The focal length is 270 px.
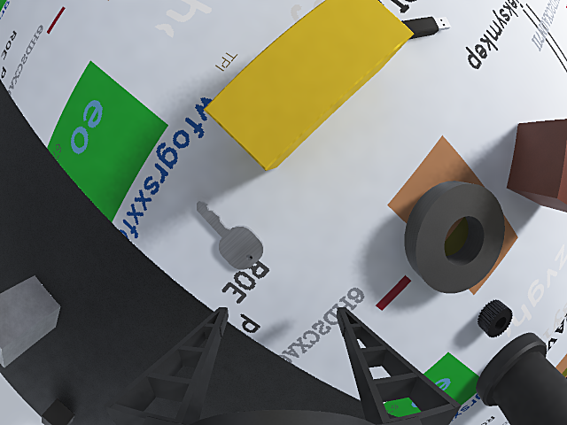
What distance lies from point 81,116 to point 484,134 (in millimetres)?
293

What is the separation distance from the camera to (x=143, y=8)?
0.136 metres

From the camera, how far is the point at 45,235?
1.090 m

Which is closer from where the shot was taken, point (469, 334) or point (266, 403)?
point (469, 334)

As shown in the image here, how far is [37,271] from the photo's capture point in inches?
45.26

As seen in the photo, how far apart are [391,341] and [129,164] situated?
8.96 inches

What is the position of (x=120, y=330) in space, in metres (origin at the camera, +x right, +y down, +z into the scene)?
(-0.883, 0.643, 1.163)

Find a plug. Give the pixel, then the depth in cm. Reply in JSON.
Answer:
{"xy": [426, 26], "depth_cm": 12.1}

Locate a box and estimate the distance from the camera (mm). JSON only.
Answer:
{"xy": [306, 76], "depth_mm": 93}

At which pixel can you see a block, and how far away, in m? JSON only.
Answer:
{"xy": [540, 163], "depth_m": 0.113}

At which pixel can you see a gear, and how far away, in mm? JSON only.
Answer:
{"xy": [493, 316], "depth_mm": 150}

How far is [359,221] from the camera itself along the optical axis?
6.22 inches

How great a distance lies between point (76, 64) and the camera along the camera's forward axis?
146 mm

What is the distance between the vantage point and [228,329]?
1104mm

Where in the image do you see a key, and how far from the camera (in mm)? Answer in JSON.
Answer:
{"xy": [234, 240], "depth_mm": 161}

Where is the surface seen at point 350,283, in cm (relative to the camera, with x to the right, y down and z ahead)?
(4.4, 4.7, 16.6)

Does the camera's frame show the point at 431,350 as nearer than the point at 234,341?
Yes

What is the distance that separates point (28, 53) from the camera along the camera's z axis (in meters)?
0.143

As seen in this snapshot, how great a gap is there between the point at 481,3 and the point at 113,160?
302mm

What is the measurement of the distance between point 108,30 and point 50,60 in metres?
0.073

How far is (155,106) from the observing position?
0.151 metres

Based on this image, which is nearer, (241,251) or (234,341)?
(241,251)
